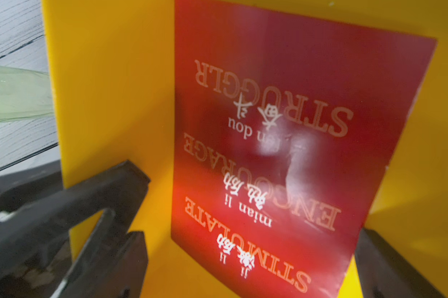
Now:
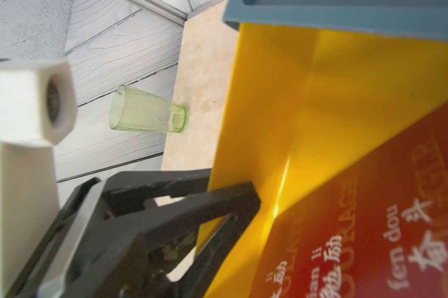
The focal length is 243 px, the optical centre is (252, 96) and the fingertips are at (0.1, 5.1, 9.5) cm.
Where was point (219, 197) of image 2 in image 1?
[74, 195]
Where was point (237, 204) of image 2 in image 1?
[109, 195]
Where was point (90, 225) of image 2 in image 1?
out of view
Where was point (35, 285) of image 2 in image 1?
out of view
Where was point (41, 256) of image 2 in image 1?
out of view
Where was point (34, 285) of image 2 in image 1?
out of view
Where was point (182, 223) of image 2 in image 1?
[9, 250]
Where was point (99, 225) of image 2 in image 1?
out of view
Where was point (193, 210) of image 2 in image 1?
[29, 227]
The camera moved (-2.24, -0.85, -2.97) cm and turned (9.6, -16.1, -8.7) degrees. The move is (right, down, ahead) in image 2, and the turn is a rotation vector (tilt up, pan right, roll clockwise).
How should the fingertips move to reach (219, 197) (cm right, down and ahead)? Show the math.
Match in image 1: (74, 195)
Lens distortion: small
Without the rotation = (74, 195) rotated by (-9.6, 16.1, 8.7) degrees = (141, 204)
Disparity in x = 141 - 219 = -78 px
Pixels from centre = 141 - 252 = -111 px
Depth = (focal length * move right - pixels from centre * move ahead) / disparity = (243 * (-2.24) - (-111) * (-2.97)) / (-78) = (-544.32 - 329.67) / (-78) = -873.99 / (-78) = 11.2 cm
Right of the camera ~ -1.6 cm
Down from the camera ~ 4.3 cm
Offset = (right, down, depth) - fingertips = (-1.6, 4.3, 11.2) - (0.1, 5.1, 9.5) = (-1.7, -0.8, 1.7) cm
Would the fingertips close on that exact spot? no
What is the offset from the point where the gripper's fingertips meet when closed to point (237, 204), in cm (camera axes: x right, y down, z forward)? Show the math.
Match in image 1: (109, 195)
Lens distortion: small
Without the rotation = (109, 195) rotated by (-9.6, 16.1, 8.7) degrees = (168, 213)
Disparity in x = 168 - 237 = -69 px
Pixels from centre = 168 - 252 = -84 px
Depth = (focal length * move right - pixels from centre * move ahead) / disparity = (243 * (-2.24) - (-84) * (-2.97)) / (-69) = (-544.32 - 249.48) / (-69) = -793.8 / (-69) = 11.5 cm
Right of the camera ~ -0.7 cm
Down from the camera ~ 4.7 cm
Offset = (right, down, depth) - fingertips = (-0.7, 4.7, 11.5) - (0.1, 5.1, 9.5) = (-0.8, -0.4, 2.0) cm
Would the fingertips close on that exact spot? no
